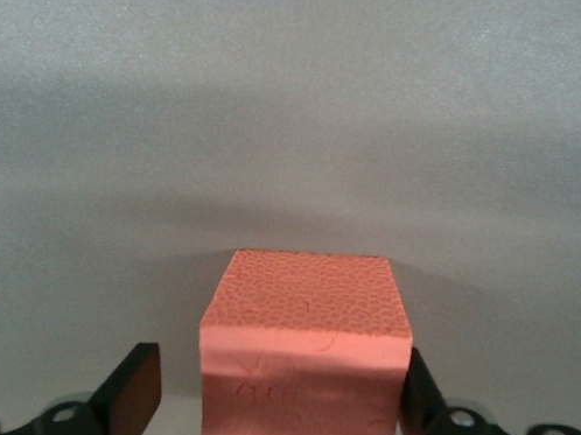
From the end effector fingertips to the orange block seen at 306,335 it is 2.0 inches.
